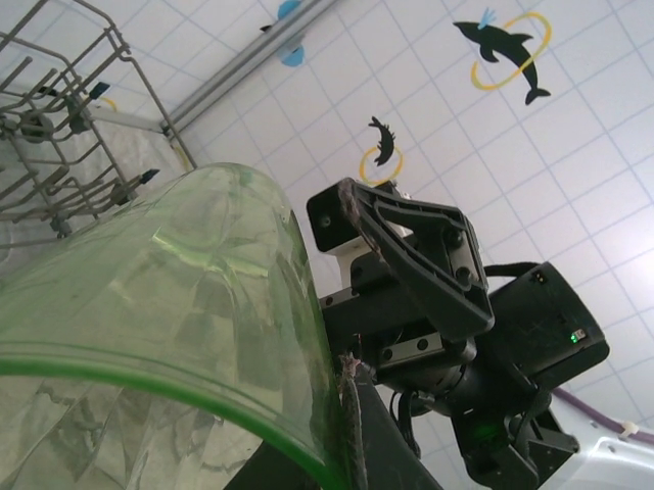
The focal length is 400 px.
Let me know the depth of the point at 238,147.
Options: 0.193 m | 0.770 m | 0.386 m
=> 0.770 m
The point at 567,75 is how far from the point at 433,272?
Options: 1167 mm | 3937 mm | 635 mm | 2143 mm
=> 635 mm
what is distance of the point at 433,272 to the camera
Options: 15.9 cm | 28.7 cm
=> 15.9 cm
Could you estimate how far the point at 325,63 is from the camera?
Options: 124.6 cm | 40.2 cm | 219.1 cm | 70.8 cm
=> 70.8 cm
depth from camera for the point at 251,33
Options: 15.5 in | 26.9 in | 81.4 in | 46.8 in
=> 26.9 in
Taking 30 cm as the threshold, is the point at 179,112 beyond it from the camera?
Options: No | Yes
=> Yes
